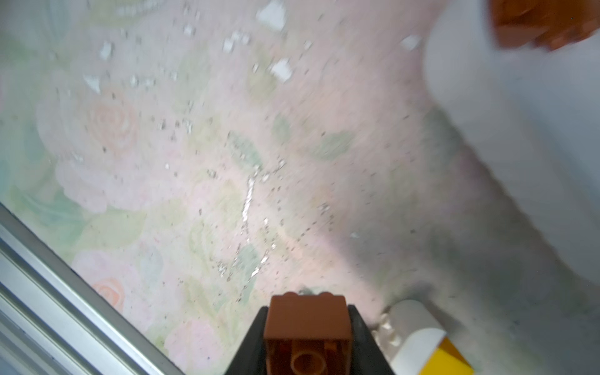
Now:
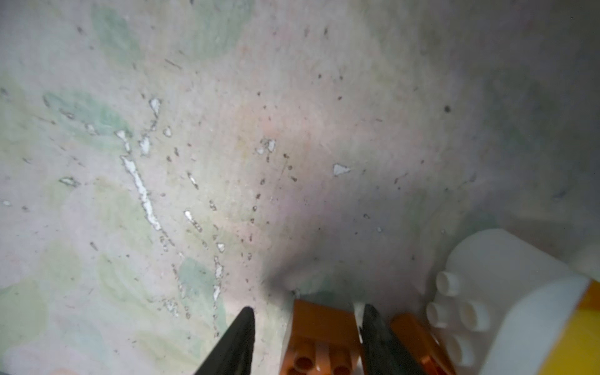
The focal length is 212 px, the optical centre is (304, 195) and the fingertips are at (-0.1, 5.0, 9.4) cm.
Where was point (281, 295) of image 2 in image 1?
[292, 290]
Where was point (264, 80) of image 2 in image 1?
[337, 179]
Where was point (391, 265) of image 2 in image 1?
[360, 299]
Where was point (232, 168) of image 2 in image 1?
[302, 209]
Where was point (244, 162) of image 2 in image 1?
[310, 209]
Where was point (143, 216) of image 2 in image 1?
[241, 210]
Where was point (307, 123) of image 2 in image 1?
[348, 207]
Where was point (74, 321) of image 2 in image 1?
[151, 250]
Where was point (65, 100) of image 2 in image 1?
[239, 139]
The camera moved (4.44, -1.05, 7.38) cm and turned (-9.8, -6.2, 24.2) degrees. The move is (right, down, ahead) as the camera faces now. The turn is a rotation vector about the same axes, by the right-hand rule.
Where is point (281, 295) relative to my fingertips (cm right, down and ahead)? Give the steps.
Match in image 1: (292, 290)
Lens distortion: small
Without the rotation = (292, 290) rotated by (9.8, 6.2, -24.2) degrees = (345, 243)
Disparity in x = 345 - 281 = 64 px
Pixels from centre = 345 - 304 = 41 px
Depth = (focal length · move right - pixels from centre · move ahead) / disparity = (212 · 4.44 - 41 · 7.38) / 64 = (941.28 - 302.58) / 64 = 638.7 / 64 = 10.0 cm
Right of the camera ≈ -1.1 cm
Down from the camera ≈ 4.4 cm
From the fingertips = (right, down, depth) - fingertips = (-1.1, 4.4, 10.0) - (-0.1, 5.0, 9.4) = (-1.0, -0.6, 0.6) cm
Is that point where the fingertips would close? maybe
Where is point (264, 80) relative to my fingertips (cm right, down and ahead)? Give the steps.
Match in image 1: (337, 179)
Lens distortion: small
Without the rotation = (337, 179) rotated by (9.8, 6.2, -24.2) degrees = (344, 124)
Disparity in x = 344 - 264 = 80 px
Pixels from centre = 344 - 304 = 40 px
Depth = (focal length · move right - pixels from centre · move ahead) / disparity = (212 · 4.44 - 40 · 7.38) / 80 = (941.28 - 295.2) / 80 = 646.08 / 80 = 8.1 cm
Right of the camera ≈ -1.5 cm
Down from the camera ≈ -4.1 cm
From the fingertips = (right, down, depth) - fingertips = (-1.5, -4.1, 8.1) - (-0.1, 5.0, 9.4) = (-1.4, -9.1, -1.3) cm
Is that point where the fingertips would close? no
